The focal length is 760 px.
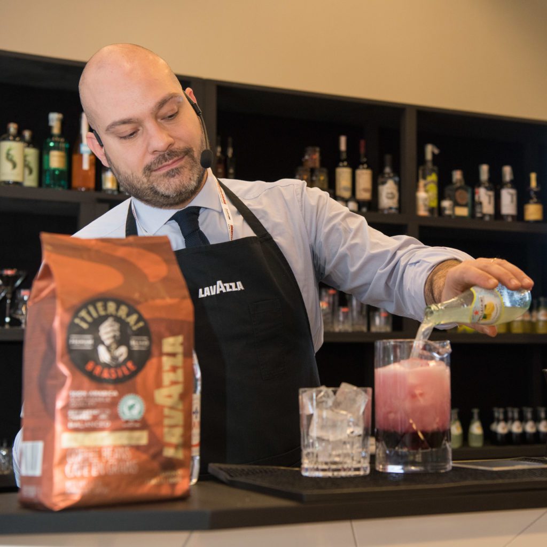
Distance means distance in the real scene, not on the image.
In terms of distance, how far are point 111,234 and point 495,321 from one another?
94cm

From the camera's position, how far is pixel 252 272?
1544mm

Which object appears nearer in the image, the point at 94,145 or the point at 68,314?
the point at 68,314

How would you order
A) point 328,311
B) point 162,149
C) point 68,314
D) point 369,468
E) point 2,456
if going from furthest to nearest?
point 328,311, point 2,456, point 162,149, point 369,468, point 68,314

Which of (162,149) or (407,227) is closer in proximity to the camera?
(162,149)

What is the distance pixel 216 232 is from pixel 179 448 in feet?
2.92

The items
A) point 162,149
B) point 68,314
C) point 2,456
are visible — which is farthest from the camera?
point 2,456

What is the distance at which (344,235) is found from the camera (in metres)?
1.68

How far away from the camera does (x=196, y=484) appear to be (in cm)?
95

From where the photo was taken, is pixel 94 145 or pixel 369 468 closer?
pixel 369 468

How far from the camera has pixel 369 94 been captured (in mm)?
3389

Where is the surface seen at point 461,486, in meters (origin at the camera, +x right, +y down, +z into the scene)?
(0.20, 0.23, 0.81)

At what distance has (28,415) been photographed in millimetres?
776

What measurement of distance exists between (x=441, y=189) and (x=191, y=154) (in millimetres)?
2333

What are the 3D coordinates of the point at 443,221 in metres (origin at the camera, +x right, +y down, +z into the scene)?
(0.72, -0.22, 3.20)

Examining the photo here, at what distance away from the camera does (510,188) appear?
3484 millimetres

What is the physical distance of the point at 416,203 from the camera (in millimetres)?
3199

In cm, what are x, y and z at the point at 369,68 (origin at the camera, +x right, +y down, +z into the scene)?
(43, -92, 339)

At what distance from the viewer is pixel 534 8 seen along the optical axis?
12.2ft

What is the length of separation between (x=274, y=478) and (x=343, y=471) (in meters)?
0.09

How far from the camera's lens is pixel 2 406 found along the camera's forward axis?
2855mm

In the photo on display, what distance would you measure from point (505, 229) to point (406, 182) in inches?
21.4

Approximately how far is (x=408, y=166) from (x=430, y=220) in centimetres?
25
